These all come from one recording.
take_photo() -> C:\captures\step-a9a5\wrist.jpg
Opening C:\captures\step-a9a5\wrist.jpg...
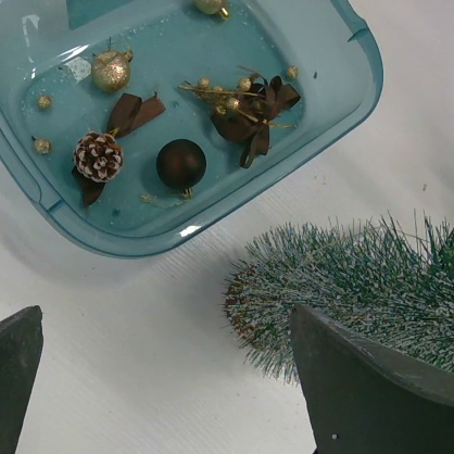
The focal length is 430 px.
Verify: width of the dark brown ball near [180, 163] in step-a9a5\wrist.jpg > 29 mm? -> yes
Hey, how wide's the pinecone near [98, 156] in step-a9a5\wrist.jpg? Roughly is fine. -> ~45 mm
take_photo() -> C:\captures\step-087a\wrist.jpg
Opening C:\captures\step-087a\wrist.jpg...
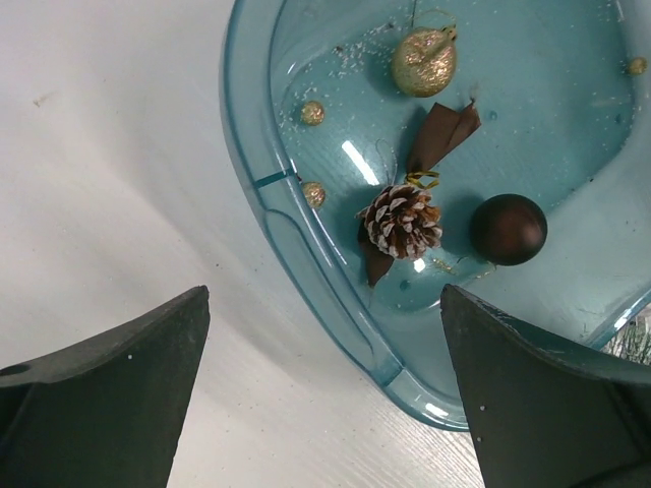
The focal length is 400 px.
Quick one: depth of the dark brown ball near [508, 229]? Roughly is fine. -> ~245 mm
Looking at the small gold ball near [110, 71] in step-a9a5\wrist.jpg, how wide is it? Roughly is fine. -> ~36 mm
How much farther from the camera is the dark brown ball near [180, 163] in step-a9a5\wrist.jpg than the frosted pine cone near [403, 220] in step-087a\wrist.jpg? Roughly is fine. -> 171 mm
